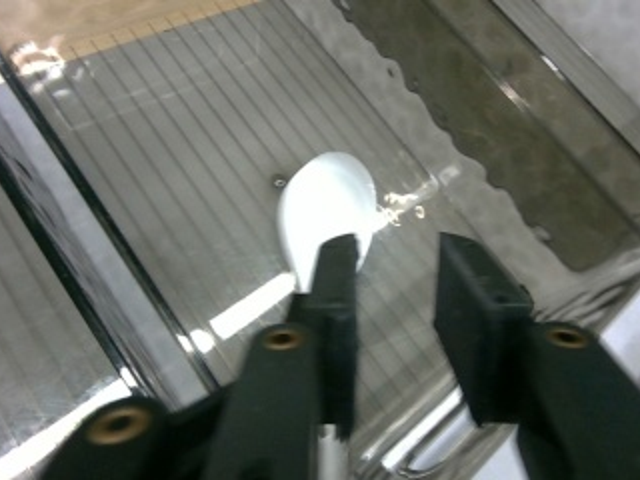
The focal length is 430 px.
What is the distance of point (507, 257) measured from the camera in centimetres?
22.5

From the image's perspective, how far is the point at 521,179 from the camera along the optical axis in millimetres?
189

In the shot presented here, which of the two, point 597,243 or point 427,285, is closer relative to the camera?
point 597,243

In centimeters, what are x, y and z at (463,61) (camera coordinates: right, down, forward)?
(6.2, -7.7, 18.1)

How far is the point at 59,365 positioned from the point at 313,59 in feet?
0.652

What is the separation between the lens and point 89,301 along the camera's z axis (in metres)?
0.115

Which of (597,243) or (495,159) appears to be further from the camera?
(495,159)

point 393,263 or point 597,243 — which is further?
point 393,263

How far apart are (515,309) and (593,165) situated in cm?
14.8

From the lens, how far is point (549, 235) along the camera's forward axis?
7.64 inches

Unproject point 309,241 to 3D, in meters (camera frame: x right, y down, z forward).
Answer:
(-0.004, 0.000, 0.199)

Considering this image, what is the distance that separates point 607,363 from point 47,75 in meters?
0.257

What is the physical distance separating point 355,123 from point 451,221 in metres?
0.077

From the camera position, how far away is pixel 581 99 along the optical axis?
176mm

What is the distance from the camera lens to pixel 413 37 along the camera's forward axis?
0.653 ft

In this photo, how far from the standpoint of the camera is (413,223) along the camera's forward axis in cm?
22.4

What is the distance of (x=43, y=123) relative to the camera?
21.2 cm
